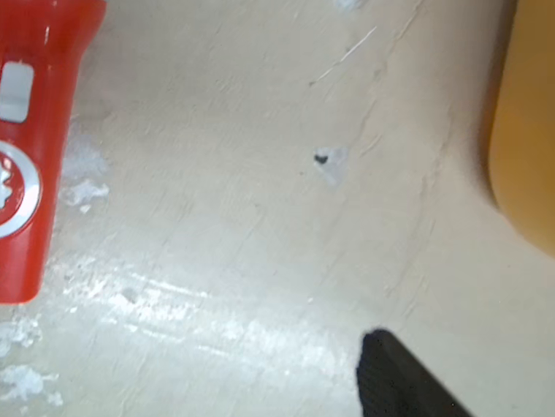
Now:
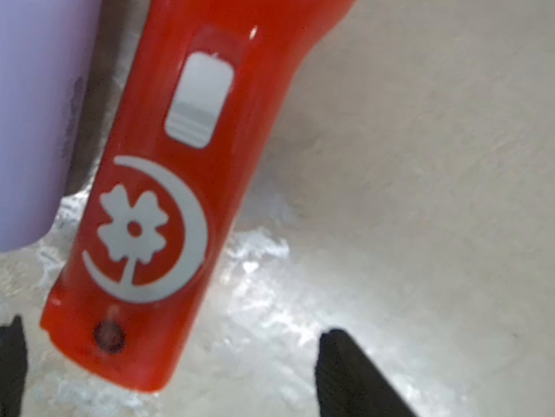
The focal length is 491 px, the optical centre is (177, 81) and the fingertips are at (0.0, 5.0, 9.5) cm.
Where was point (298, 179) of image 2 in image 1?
[105, 139]
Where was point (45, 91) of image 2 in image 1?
out of view
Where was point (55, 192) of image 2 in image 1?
out of view
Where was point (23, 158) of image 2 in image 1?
out of view
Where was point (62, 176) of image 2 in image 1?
out of view
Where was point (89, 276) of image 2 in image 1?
out of view
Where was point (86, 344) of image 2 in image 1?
out of view
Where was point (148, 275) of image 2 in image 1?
[4, 216]
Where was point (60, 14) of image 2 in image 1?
out of view
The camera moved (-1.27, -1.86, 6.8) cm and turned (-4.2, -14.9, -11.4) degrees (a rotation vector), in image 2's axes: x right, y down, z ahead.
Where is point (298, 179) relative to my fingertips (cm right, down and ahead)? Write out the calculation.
Same point in image 1: (105, 139)
Lens distortion: small
Corrected for the turn = (105, 139) rotated by (4.2, 14.9, 11.4) degrees = (226, 100)
Disparity in y = 100 − 179 = -79 px
Pixels from centre = 100 − 81 = 19 px
Depth = (focal length × move down − pixels from centre × move ahead) / disparity = (491 × (-1.86) − 19 × 6.8) / (-79) = (-913.26 − 129.2) / (-79) = -1042.46 / (-79) = 13.2 cm
Right of the camera = (x − centre x) × depth / focal length = (298 − 177) × 13.2 / 491 = 3.3 cm
Down from the camera = (y − centre y) × depth / focal length = (179 − 81) × 13.2 / 491 = 2.6 cm
From the fingertips = (right, down, depth) − fingertips = (3.3, 2.6, 13.2) − (0.0, 5.0, 9.5) = (3.3, -2.4, 3.7) cm
Between the fingers? no
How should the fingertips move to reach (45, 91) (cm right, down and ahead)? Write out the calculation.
Same point in image 1: out of view, so can't triangulate
Depth ≈ 11.0 cm
Right of the camera = (x − centre x) × depth / focal length = (45 − 177) × 11.0 / 491 = -3.0 cm
Down from the camera = (y − centre y) × depth / focal length = (91 − 81) × 11.0 / 491 = 0.2 cm
From the fingertips = (right, down, depth) − fingertips = (-3.0, 0.2, 11.0) − (0.0, 5.0, 9.5) = (-3.0, -4.8, 1.5) cm
Between the fingers? no
